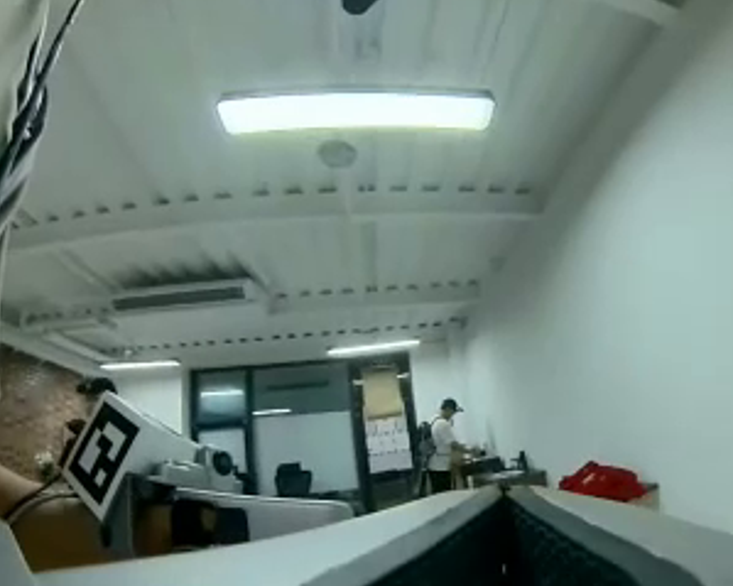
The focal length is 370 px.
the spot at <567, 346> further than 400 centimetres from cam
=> no
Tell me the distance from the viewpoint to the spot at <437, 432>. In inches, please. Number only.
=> 159.8
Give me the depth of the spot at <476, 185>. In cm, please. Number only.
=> 254.9
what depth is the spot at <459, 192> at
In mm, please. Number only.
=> 2628
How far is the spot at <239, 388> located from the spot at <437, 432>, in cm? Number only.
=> 285.3
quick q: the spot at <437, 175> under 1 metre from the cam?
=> no
